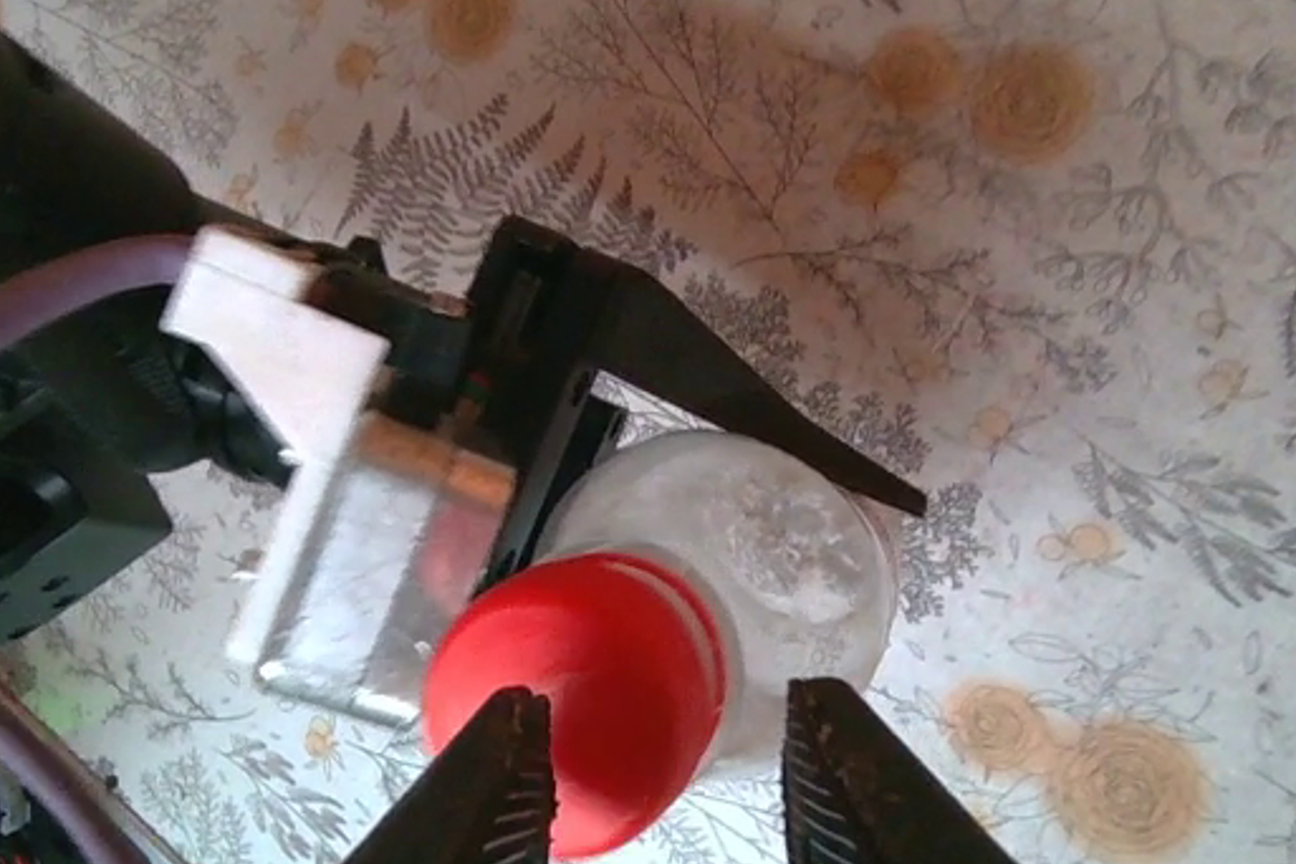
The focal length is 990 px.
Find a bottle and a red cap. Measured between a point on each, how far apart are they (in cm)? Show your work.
Bottle: pixel (640, 582), depth ≈ 11.4 cm
Red cap: pixel (607, 632), depth ≈ 10.7 cm
Difference across the image ≈ 0.6 cm
Depth difference = 11.4 − 10.7 = 0.7 cm
Total distance = √(difference across the image² + depth difference²) = √(0.6² + 0.7²) = 0.9 cm
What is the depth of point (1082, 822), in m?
0.31
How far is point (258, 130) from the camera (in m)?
0.43
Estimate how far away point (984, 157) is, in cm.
32.2
